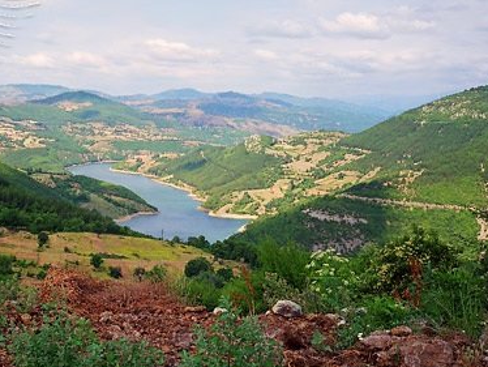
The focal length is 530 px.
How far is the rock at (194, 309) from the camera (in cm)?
648.0
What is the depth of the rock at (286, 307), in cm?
607.8
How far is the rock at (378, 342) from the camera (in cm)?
455.5
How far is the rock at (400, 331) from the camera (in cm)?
477.7
